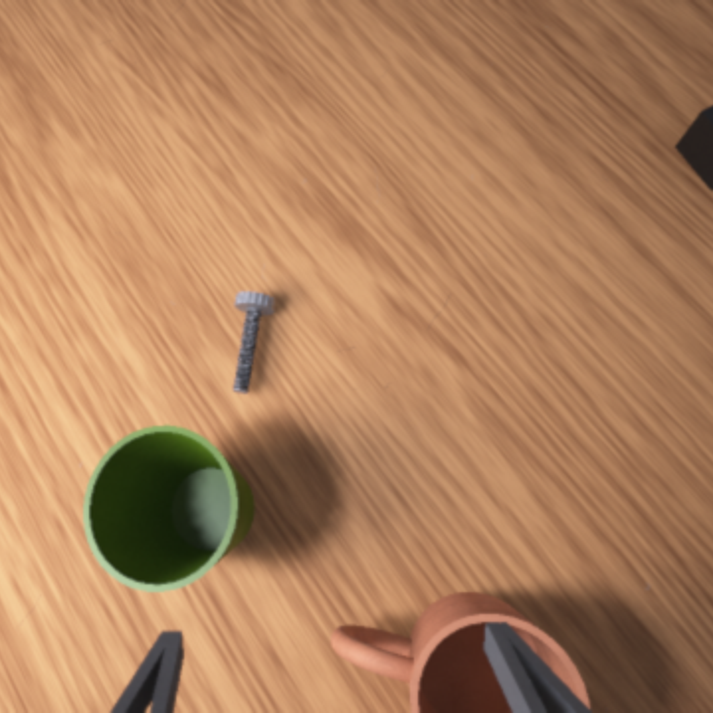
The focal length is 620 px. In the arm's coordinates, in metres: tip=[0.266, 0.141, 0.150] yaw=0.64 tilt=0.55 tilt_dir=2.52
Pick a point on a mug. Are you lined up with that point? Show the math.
Mug: pixel (456, 658)
Going straight down, the gripper lands at: (374, 563)
Gap right in the image ≈ 0.038 m
Gap up in the image ≈ -0.046 m
Image right, in the arm's axes = (cos(yaw), sin(yaw)) = (cos(0.64), sin(0.64)) = (0.802, 0.597)
Image up, in the arm's axes = (-sin(yaw), cos(yaw)) = (-0.597, 0.802)
Move = gap right · image right + gap up · image up = 0.038 · (0.802, 0.597) + (-0.046) · (-0.597, 0.802) = (0.058, -0.014) m
Goal = tip + move = (0.266, 0.141) + (0.058, -0.014) = (0.324, 0.127) m
Distance to move = √(0.058² + (-0.014)²) = 0.060 m
Lined up (within 0.02 m)? 0.060 ≥ 0.02, so no
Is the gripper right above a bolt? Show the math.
Bolt: pixel (250, 333)
Going straight down, the gripper lands at: (374, 563)
Gap right in the image ≈ -0.063 m
Gap up in the image ≈ 0.129 m
Image right, in the arm's axes = (cos(yaw), sin(yaw)) = (cos(0.64), sin(0.64)) = (0.802, 0.597)
Image up, in the arm's axes = (-sin(yaw), cos(yaw)) = (-0.597, 0.802)
Move = gap right · image right + gap up · image up = -0.063 · (0.802, 0.597) + 0.129 · (-0.597, 0.802) = (-0.128, 0.066) m
Goal = tip + move = (0.266, 0.141) + (-0.128, 0.066) = (0.138, 0.207) m
Distance to move = √((-0.128)² + 0.066²) = 0.144 m
Lined up (within 0.02 m)? 0.144 ≥ 0.02, so no
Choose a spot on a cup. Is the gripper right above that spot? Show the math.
Cup: pixel (165, 508)
Going straight down, the gripper lands at: (374, 563)
Gap right in the image ≈ -0.115 m
Gap up in the image ≈ 0.032 m
Image right, in the arm's axes = (cos(yaw), sin(yaw)) = (cos(0.64), sin(0.64)) = (0.802, 0.597)
Image up, in the arm's axes = (-sin(yaw), cos(yaw)) = (-0.597, 0.802)
Move = gap right · image right + gap up · image up = -0.115 · (0.802, 0.597) + 0.032 · (-0.597, 0.802) = (-0.111, -0.043) m
Goal = tip + move = (0.266, 0.141) + (-0.111, -0.043) = (0.155, 0.098) m
Distance to move = √((-0.111)² + (-0.043)²) = 0.119 m
Lined up (within 0.02 m)? 0.119 ≥ 0.02, so no
